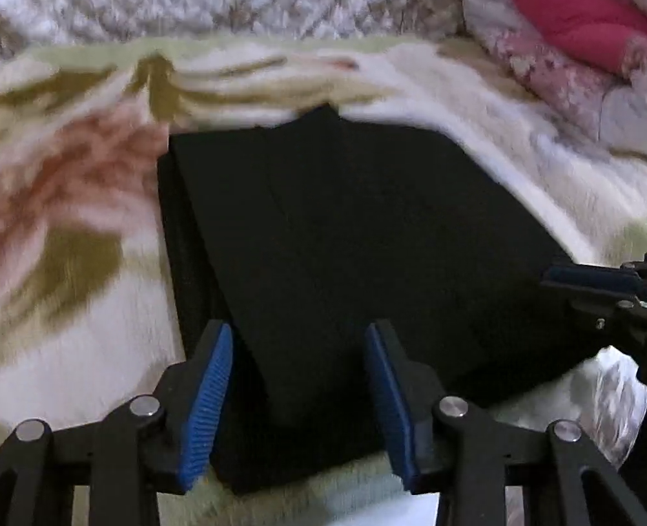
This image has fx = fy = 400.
Operator: 9.8 centimetres: is the spot at 267,389 farther than that from the camera? True or false?
Robot: True.
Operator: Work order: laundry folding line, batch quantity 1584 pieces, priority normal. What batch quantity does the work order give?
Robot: The batch quantity is 1584 pieces.
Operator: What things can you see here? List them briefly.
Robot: Folded black cloth, floral blanket, gripper fingers, pink fabric
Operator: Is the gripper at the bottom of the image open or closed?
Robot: The gripper is open.
Operator: What's the z-distance of the spot at 121,307 from the camera?
Robot: 16.1 centimetres.
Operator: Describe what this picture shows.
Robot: A folded piece of black fabric lies on a soft floral blanket, with black and blue gripper fingers reaching in from the edges and other patterned fabrics behind it.
